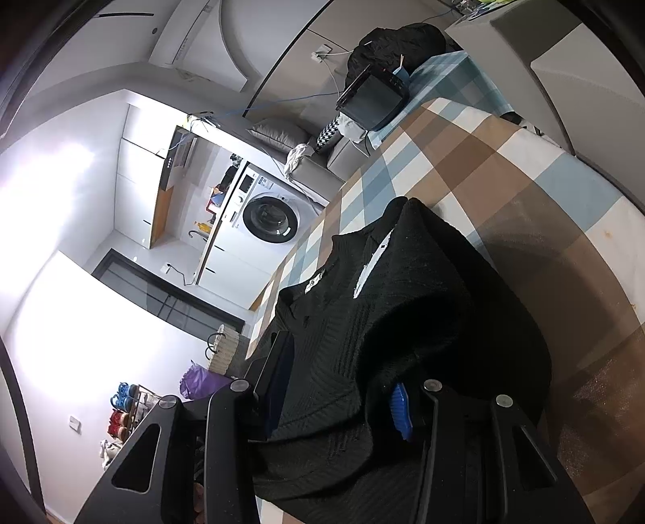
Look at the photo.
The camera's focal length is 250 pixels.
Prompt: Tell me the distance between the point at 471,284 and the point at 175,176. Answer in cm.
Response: approx. 307.4 centimetres

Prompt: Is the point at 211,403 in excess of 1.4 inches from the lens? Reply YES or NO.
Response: YES

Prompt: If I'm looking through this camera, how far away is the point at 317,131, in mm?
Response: approx. 2155 millimetres

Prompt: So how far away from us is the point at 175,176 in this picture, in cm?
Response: approx. 223.8 centimetres

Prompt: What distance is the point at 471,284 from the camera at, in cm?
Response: approx. 14.2 centimetres

